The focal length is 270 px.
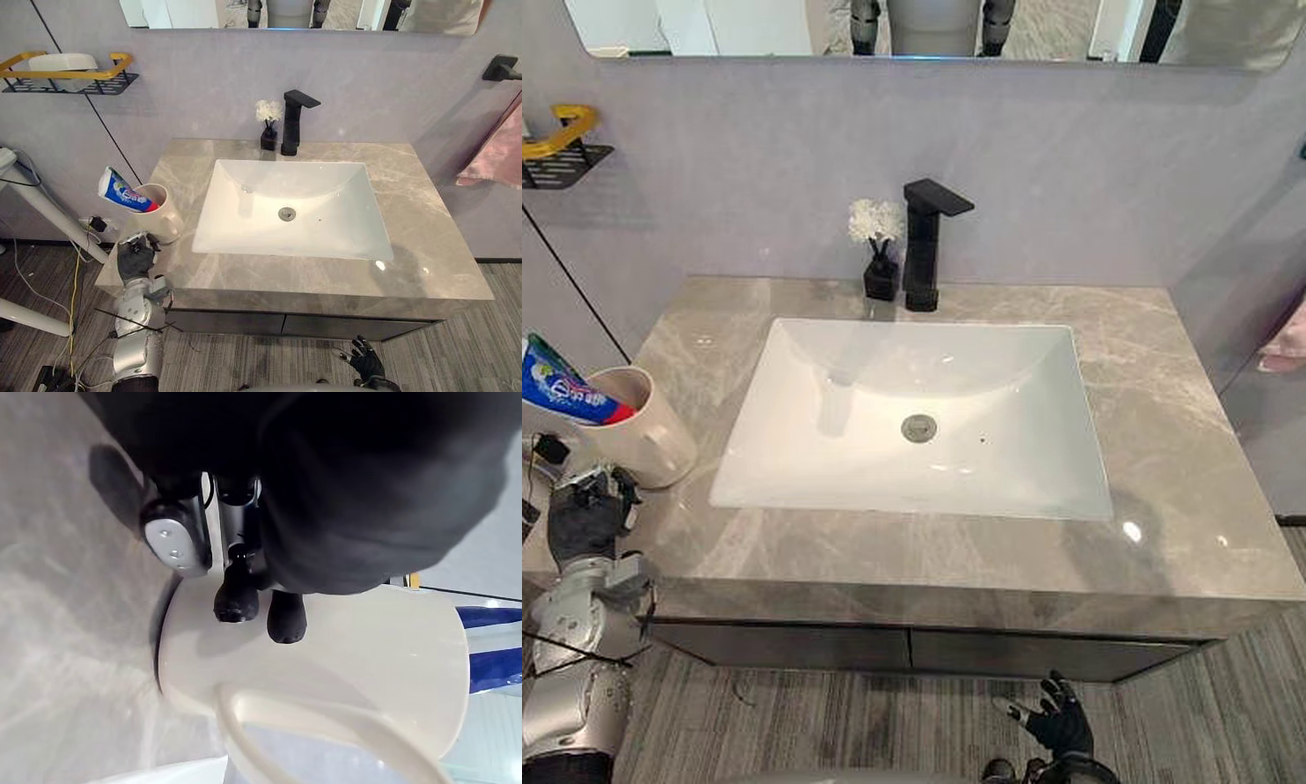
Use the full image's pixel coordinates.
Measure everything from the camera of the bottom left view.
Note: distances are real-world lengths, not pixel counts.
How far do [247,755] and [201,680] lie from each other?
3.7 cm

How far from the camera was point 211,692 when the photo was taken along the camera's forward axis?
0.122 meters

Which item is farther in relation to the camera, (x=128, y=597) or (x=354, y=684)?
(x=354, y=684)

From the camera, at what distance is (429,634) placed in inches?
4.96

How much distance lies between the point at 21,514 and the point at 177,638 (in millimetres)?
86

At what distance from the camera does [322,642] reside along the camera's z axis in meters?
0.124

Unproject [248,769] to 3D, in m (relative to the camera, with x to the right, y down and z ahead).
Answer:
(-0.005, 0.069, 0.101)

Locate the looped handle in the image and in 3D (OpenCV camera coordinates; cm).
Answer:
[339, 727], at (3.5, 6.2, 11.7)

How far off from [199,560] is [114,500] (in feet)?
0.108

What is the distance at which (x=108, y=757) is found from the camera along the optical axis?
0.079 m

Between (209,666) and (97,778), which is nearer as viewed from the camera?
(97,778)

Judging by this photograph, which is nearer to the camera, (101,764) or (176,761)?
(101,764)

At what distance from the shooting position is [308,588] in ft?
0.253

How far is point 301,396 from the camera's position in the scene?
1.84 inches

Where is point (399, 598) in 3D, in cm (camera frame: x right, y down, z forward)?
(7.1, 0.6, 13.5)

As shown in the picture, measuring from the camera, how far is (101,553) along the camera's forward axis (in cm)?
6.9

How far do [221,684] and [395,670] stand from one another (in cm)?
7.9

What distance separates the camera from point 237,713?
0.391ft
